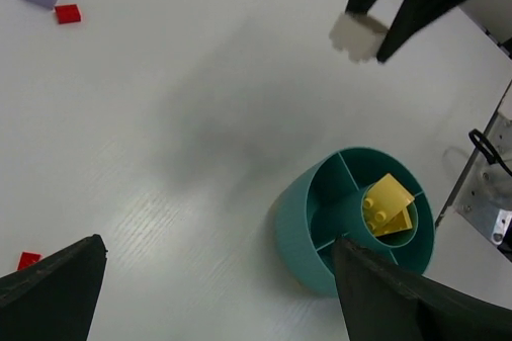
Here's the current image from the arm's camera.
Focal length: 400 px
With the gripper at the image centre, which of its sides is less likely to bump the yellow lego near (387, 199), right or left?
Left

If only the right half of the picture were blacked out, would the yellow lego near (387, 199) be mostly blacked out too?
Yes

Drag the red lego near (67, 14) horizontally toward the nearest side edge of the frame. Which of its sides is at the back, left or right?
Right

